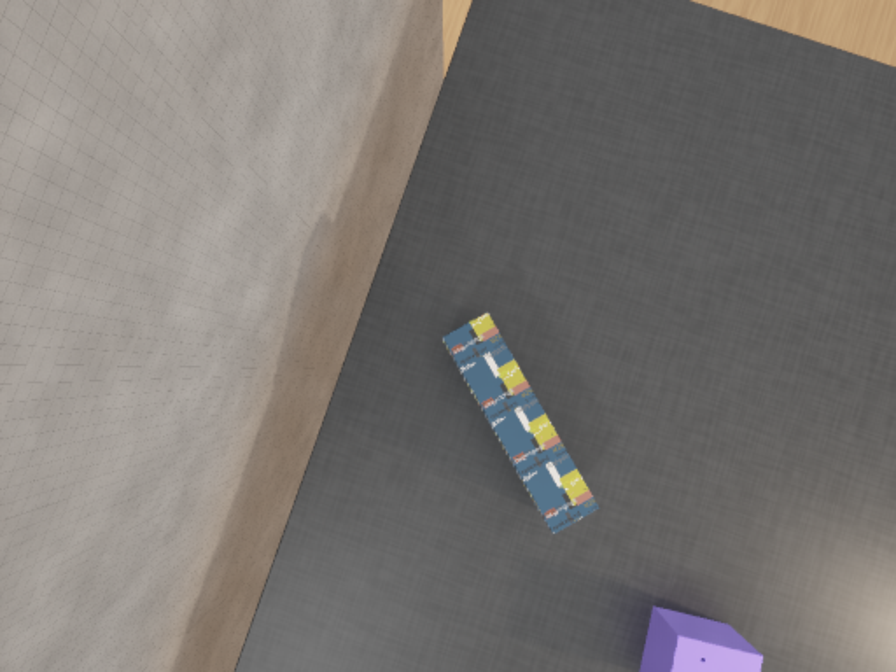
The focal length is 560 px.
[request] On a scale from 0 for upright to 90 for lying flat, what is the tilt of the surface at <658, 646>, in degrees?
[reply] ~0°
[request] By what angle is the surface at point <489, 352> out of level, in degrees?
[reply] ~0°
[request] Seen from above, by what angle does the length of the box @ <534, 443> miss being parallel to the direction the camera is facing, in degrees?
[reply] ~26°
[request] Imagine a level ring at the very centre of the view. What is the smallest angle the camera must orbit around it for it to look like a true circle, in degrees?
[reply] ~4°
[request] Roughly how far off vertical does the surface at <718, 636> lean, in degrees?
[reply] ~0°
